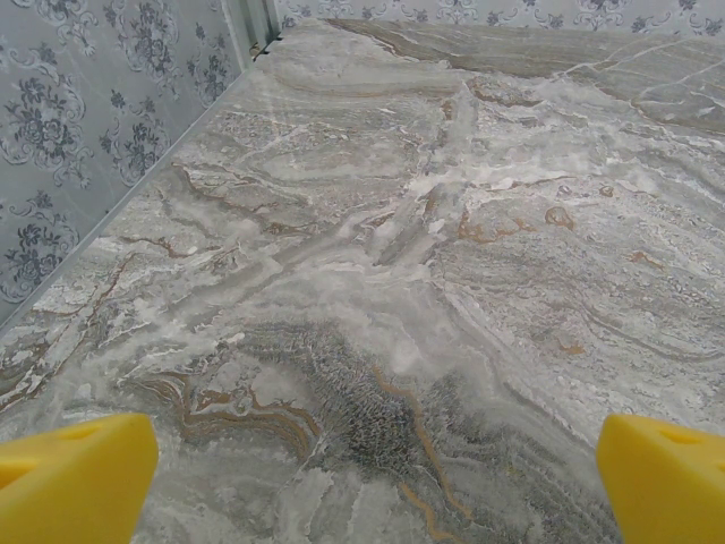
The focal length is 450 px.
[request] I want the one farther from the camera, pixel (443, 278) or pixel (707, 128).
[reply] pixel (707, 128)
[request] Say whether pixel (60, 288) sits closer to the lens than pixel (116, 375) does.
[reply] no
[request] Which one is deeper in the image, pixel (459, 373) or pixel (75, 479)?
[reply] pixel (459, 373)
[request] Depth to pixel (407, 42), please. Answer in cm.
[reply] 36.1 centimeters
[request] distance pixel (407, 42) and pixel (116, 375)
Answer in cm.
[reply] 32.2 centimeters
